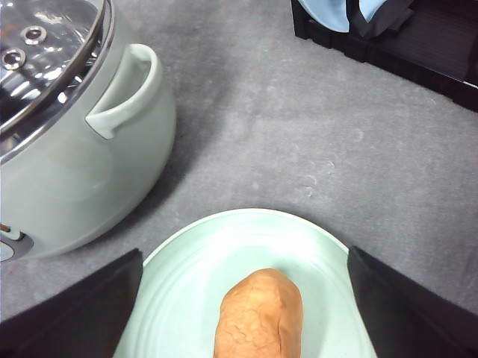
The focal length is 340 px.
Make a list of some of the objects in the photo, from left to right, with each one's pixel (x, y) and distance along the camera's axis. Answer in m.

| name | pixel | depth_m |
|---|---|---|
| light green plate | [185, 281] | 0.275 |
| brown bread roll | [261, 315] | 0.201 |
| black plastic tray | [436, 49] | 0.333 |

